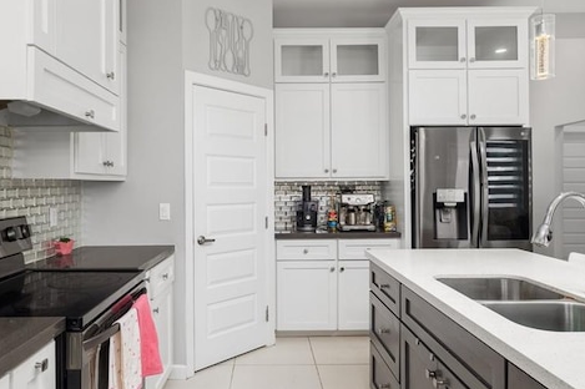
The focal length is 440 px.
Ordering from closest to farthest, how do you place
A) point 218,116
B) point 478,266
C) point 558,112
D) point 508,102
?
1. point 478,266
2. point 218,116
3. point 508,102
4. point 558,112

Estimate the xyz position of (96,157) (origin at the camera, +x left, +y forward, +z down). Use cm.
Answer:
(114, 251, -21)

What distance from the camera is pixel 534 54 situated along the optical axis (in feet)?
7.04

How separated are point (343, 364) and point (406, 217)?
130cm

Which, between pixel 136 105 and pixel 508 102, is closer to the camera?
pixel 136 105

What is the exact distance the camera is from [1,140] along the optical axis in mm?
2015

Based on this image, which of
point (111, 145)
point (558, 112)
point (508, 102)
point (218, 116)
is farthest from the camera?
point (558, 112)

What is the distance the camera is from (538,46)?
2.12 meters

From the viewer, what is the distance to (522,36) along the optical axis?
386cm

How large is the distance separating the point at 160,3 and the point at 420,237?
2696 millimetres

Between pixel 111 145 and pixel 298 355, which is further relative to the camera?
pixel 298 355

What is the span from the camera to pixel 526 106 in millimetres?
3869

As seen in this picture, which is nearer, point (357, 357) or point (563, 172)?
point (357, 357)

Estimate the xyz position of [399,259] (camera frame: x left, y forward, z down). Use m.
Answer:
(-0.55, 2.35, 0.34)

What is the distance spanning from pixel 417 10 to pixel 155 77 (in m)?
2.23

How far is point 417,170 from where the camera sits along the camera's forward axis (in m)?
3.75

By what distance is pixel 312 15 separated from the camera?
14.6 ft

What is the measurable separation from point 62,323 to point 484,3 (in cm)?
453

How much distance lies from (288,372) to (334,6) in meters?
3.27

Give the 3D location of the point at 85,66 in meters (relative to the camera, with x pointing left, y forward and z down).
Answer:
(0.86, 1.79, -0.53)

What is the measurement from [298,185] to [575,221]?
3712 mm

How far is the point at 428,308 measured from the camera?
66.9 inches

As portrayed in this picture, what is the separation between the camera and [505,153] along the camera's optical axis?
3.78 m
